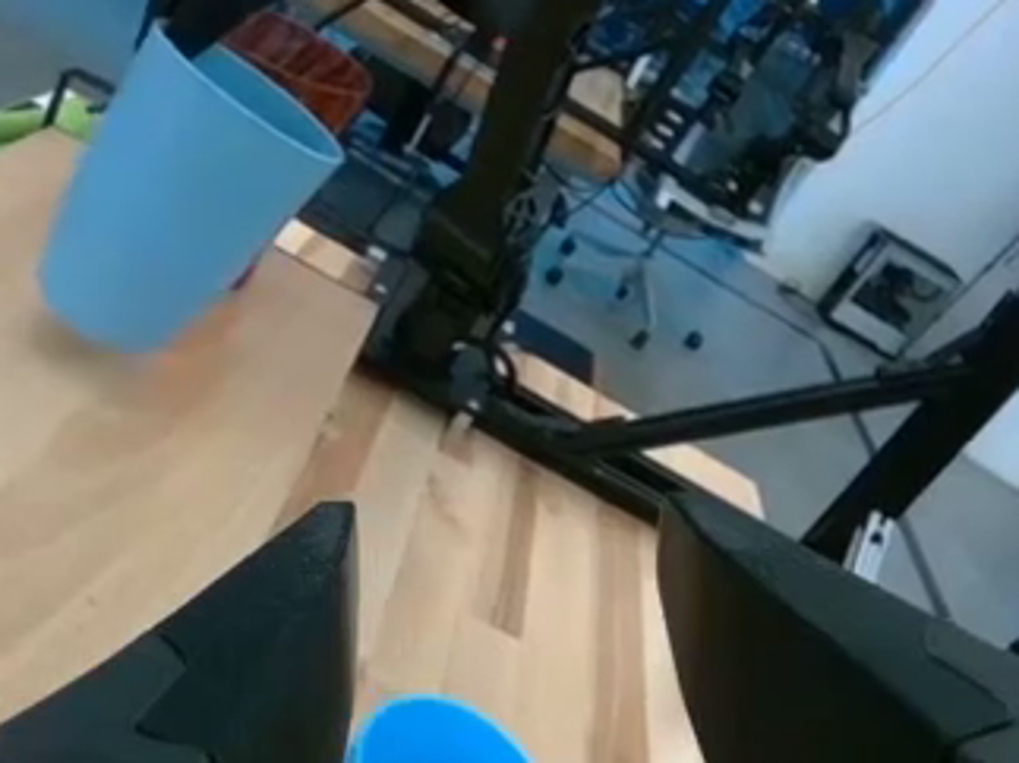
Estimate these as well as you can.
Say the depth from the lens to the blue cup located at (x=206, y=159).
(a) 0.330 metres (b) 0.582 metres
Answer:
(a)
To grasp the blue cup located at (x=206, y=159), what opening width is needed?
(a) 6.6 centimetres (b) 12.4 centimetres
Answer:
(a)
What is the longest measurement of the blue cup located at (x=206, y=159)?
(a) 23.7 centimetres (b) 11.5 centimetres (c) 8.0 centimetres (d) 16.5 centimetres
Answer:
(b)
